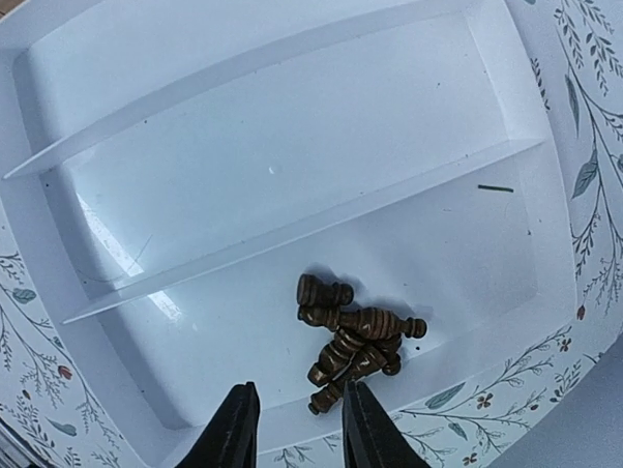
1. For alignment with the white tray @ (205, 137), would you move the gripper left or right?
left
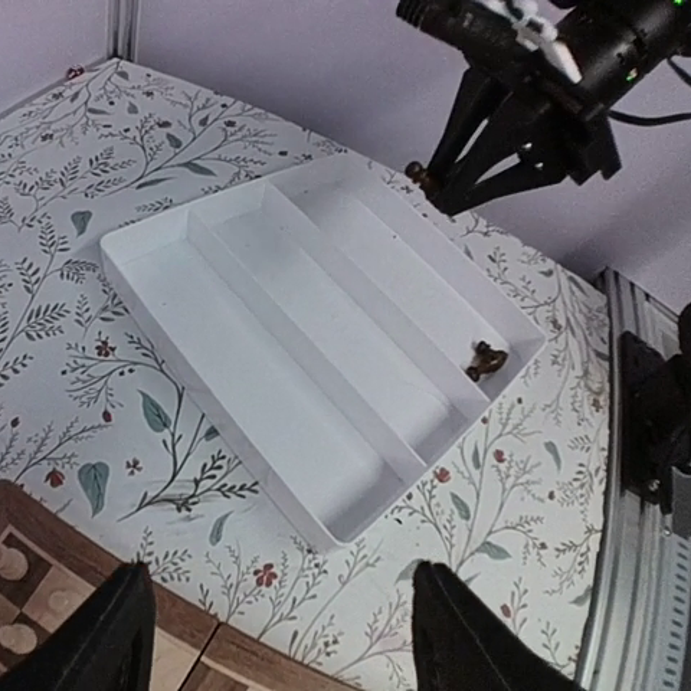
2. For alignment with the white tray @ (315, 315), would you move the gripper left or right?
right
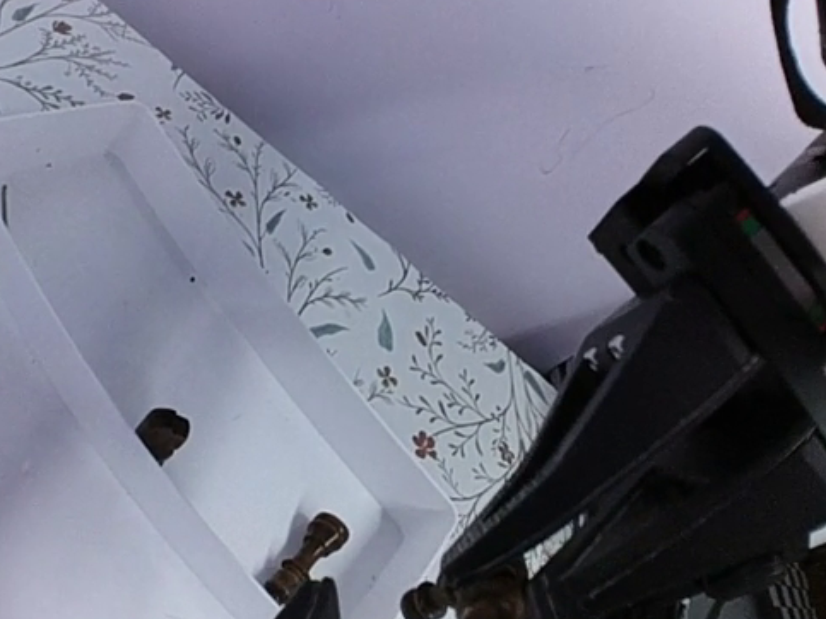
3. For alignment with the white tray @ (115, 568), would you move the gripper left or right?
left
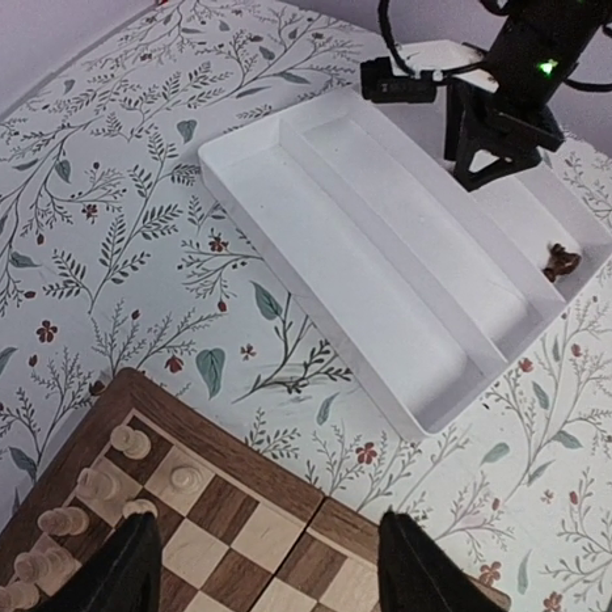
4. For alignment with the white tray @ (416, 271), would you move the gripper left or right?
right
